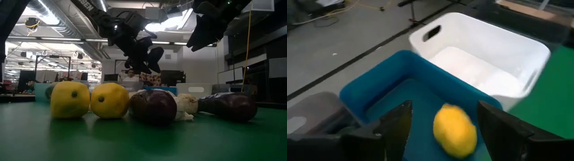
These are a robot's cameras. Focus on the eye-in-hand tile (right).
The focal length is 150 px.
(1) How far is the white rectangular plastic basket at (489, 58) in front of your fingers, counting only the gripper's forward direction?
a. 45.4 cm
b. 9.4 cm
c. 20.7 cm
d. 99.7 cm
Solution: c
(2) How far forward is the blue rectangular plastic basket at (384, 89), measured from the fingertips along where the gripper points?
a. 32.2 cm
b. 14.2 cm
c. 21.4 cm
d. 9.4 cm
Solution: b
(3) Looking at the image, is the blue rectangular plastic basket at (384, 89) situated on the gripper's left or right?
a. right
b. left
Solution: b
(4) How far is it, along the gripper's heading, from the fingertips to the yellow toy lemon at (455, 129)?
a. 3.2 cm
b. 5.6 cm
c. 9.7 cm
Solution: b
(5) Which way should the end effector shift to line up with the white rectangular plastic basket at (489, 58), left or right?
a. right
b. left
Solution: a
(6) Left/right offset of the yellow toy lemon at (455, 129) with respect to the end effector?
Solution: Right 1.9 cm.
